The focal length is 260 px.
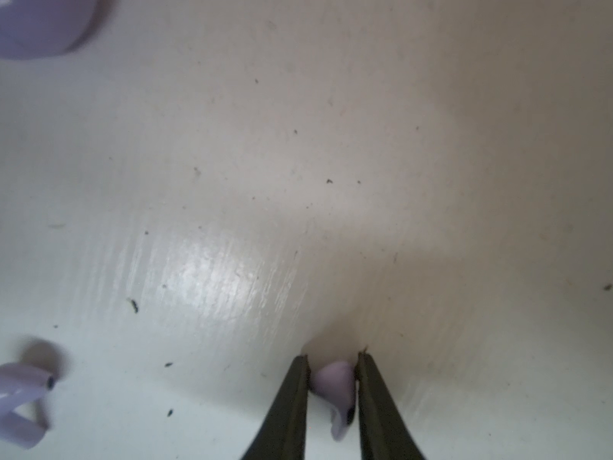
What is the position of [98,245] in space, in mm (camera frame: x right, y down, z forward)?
(-67, 5, 91)

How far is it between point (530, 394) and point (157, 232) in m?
0.155

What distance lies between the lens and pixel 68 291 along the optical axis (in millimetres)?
95

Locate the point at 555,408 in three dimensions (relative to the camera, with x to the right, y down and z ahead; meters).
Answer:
(0.105, 0.071, 0.100)

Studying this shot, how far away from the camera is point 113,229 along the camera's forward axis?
0.090 metres

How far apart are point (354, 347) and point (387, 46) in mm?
98

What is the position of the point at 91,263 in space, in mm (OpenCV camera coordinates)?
(-70, 10, 93)

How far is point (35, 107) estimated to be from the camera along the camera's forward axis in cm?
8.3

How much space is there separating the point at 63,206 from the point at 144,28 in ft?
0.185

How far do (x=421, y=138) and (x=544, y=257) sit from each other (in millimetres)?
64

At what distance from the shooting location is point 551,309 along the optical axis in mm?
92

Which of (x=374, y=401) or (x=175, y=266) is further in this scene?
(x=175, y=266)

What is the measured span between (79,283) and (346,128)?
0.329ft

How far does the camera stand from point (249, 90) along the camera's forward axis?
0.080 m

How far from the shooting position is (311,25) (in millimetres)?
77

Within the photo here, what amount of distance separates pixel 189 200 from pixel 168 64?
3.8 cm

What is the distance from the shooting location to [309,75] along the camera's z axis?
3.12 inches

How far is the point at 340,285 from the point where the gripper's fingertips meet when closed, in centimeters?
3.0

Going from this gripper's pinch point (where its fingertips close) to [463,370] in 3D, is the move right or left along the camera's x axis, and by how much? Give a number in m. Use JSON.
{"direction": "right", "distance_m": 0.054}

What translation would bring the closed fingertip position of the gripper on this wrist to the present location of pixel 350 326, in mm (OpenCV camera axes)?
(8, -14, 1)

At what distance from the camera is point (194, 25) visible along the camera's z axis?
3.04 inches

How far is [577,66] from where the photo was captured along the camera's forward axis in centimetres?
7.6

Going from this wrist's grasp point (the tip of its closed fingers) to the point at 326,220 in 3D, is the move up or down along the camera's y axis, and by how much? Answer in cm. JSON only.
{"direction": "up", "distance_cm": 5.1}
